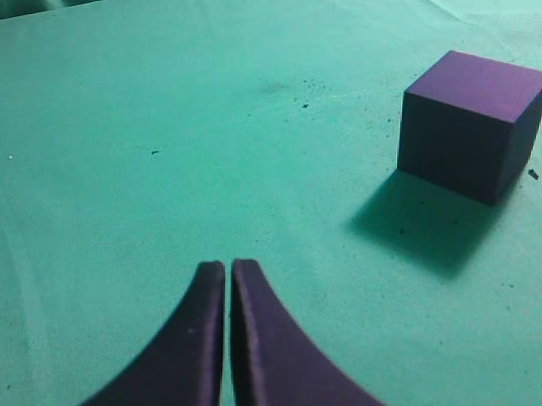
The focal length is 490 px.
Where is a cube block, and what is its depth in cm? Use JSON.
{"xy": [468, 125], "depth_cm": 27.0}
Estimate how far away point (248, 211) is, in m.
0.319
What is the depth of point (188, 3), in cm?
59.8
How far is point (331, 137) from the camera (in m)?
0.363
